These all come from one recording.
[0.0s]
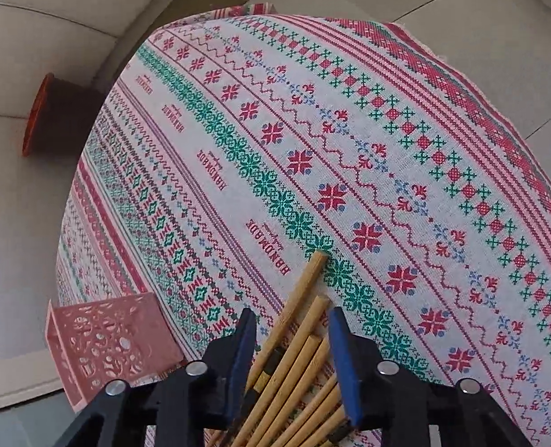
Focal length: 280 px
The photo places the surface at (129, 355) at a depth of one hundred seventy-three millimetres.
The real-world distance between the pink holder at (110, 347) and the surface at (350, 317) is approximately one hundred seventy-four millimetres.
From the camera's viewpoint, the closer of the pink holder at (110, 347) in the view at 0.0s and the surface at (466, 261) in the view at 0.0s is the surface at (466, 261) in the view at 0.0s.
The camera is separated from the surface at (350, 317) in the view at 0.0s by one hundred forty-three millimetres.
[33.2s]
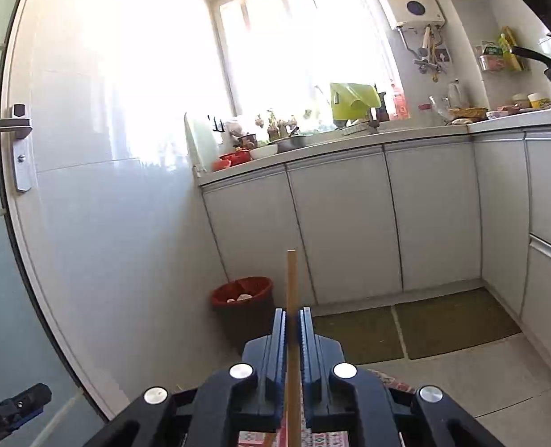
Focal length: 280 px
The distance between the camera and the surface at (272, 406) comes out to sixty-one millimetres.
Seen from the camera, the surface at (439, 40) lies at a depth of one thousand one hundred eighty-one millimetres.
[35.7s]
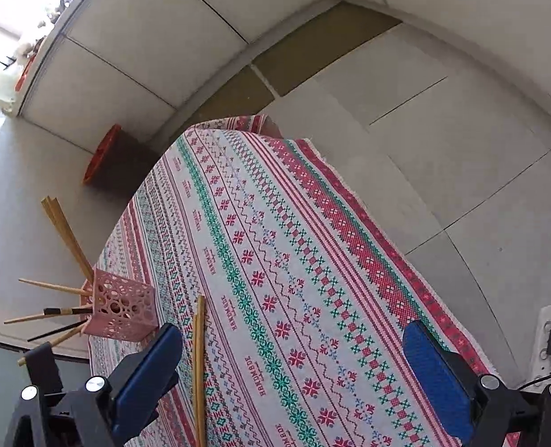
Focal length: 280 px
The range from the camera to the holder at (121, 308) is three hundred eight millimetres.
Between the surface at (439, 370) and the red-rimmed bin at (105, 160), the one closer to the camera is the surface at (439, 370).
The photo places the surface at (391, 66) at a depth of six hundred seven millimetres.
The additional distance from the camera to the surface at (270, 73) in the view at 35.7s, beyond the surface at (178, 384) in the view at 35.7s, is six hundred twenty-eight millimetres.
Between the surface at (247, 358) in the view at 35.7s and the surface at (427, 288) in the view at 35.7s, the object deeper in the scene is the surface at (247, 358) in the view at 35.7s.
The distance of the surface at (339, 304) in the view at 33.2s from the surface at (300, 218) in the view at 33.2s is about four hundred fifty-two millimetres.
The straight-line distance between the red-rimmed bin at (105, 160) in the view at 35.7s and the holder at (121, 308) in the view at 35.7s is seven hundred forty-three millimetres.
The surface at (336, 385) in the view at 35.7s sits one hundred eighty-four millimetres from the camera.
